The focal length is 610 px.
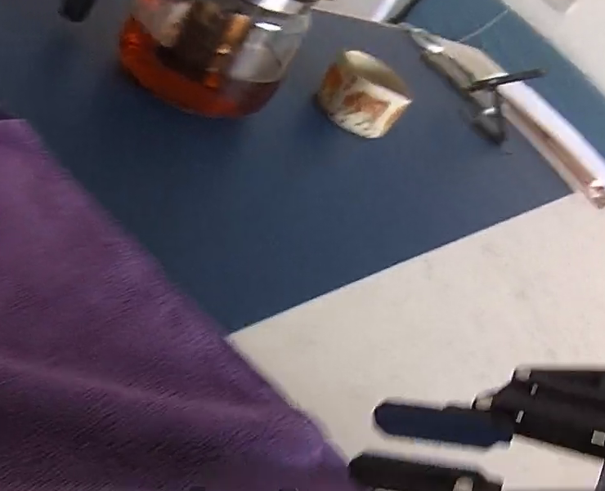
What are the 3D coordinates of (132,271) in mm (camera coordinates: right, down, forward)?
(-72, 10, 253)

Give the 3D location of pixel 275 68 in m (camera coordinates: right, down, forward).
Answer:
(-0.015, -0.114, 0.381)

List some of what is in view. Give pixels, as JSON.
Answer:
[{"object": "pen", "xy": [511, 78]}]

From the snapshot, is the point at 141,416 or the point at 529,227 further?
the point at 529,227

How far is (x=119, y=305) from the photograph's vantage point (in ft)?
0.78

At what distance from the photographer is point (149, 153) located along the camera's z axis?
32.7cm

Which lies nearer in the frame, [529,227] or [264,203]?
[264,203]

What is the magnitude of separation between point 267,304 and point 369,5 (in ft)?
8.19

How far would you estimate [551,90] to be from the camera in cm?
229.5

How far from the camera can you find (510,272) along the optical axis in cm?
49.0

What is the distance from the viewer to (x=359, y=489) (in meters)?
0.24

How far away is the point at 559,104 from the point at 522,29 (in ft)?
1.13

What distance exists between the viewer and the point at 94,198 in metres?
0.28

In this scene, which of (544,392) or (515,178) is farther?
(515,178)

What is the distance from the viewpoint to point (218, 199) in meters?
0.33

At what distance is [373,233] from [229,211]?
0.11 metres

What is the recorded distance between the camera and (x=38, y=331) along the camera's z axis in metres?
0.21

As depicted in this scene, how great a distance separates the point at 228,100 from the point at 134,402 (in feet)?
0.74
